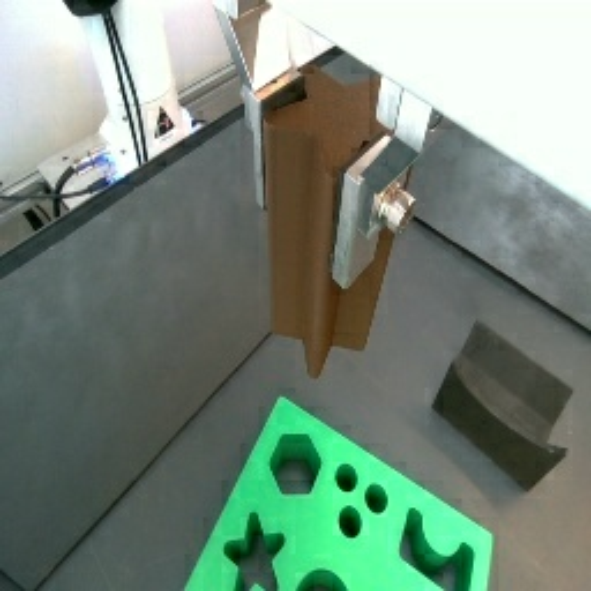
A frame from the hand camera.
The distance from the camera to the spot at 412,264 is 58.1 centimeters.
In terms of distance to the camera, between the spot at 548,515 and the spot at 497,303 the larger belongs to the spot at 497,303.
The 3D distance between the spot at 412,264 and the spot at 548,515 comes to 30.2 centimeters.
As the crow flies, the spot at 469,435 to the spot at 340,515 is 18.5 centimeters.
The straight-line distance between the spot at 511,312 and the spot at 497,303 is 2.1 centimeters.
